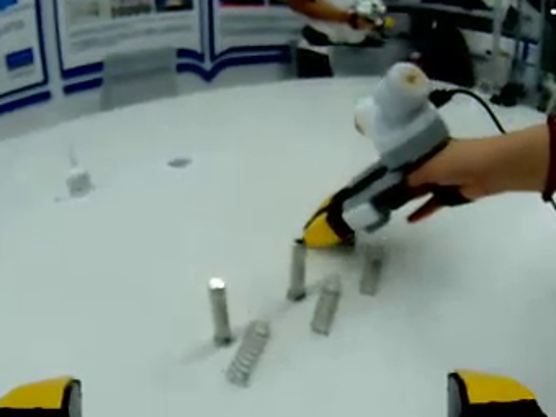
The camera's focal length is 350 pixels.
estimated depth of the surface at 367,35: 164.6 centimeters
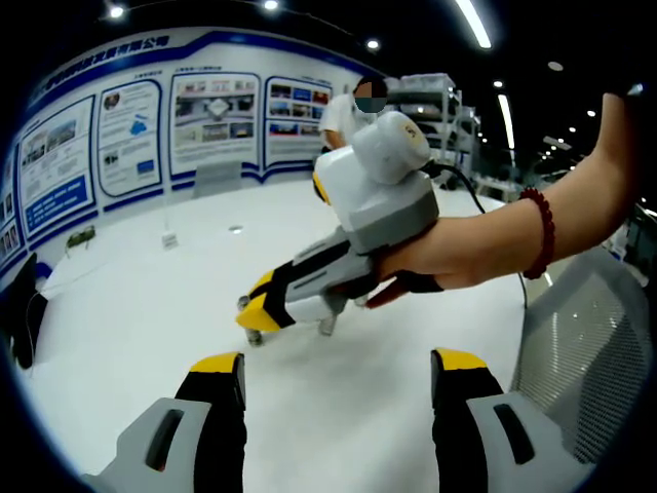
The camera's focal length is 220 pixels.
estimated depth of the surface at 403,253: 13.3 centimeters
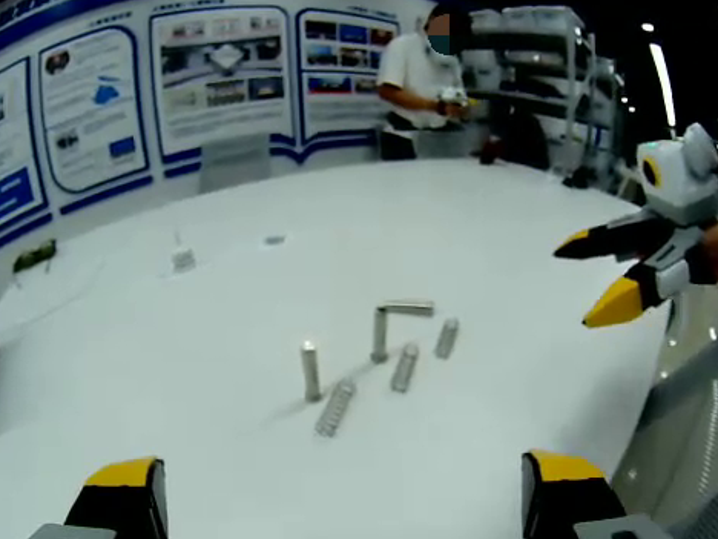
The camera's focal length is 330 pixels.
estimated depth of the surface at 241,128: 200.7 centimeters
